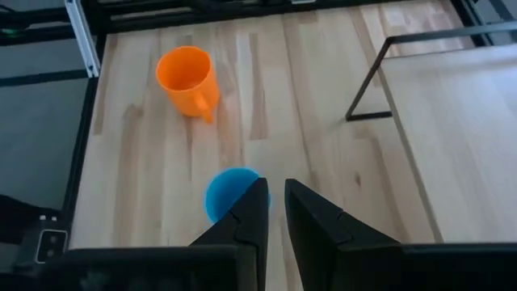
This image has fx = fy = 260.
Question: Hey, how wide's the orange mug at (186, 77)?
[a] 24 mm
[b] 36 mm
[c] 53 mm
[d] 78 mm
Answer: [d] 78 mm

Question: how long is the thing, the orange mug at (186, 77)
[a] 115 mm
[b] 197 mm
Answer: [a] 115 mm

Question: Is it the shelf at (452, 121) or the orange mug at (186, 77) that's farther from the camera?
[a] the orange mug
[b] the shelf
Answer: [a] the orange mug

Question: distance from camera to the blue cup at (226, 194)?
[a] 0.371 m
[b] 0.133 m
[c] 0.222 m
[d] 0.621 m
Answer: [a] 0.371 m

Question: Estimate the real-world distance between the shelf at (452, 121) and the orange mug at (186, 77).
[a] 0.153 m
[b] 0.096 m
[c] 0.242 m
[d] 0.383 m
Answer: [d] 0.383 m

